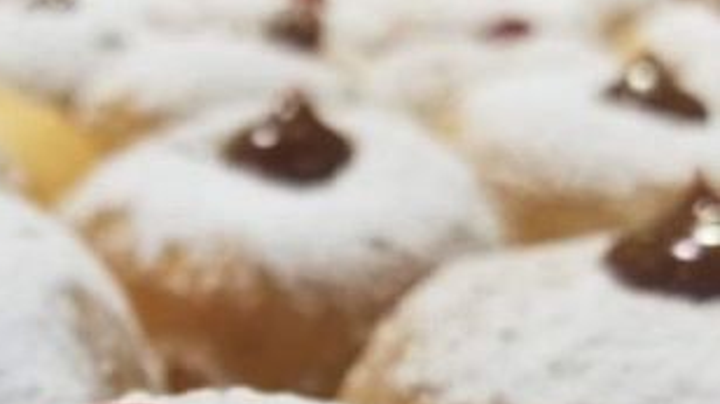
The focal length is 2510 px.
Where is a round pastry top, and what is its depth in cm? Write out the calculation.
Position in the image: (291, 213)
Edge pixels: (75, 190), (492, 213)
Apparent size = √((492 - 75)² + (213 - 190)²) = 418 px
True size ≈ 8.9 cm
Distance from the camera = focal length · true size / apparent size = 2510 · 8.9 / 418 = 53.4 cm
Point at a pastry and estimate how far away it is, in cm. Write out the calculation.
Position in the image: (277, 234)
Edge pixels: (108, 262), (487, 206)
Apparent size = √((487 - 108)² + (262 - 206)²) = 383 px
True size ≈ 8.0 cm
Distance from the camera = focal length · true size / apparent size = 2510 · 8.0 / 383 = 52.4 cm
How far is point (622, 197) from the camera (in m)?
0.550
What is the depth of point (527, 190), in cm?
57.0
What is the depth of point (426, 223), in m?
0.532
